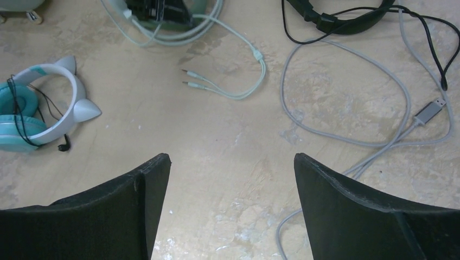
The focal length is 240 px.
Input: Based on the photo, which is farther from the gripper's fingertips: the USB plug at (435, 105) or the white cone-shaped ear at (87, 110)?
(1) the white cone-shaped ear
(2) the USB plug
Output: 1
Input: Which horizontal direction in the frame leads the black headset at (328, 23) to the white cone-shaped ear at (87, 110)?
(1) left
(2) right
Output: 1
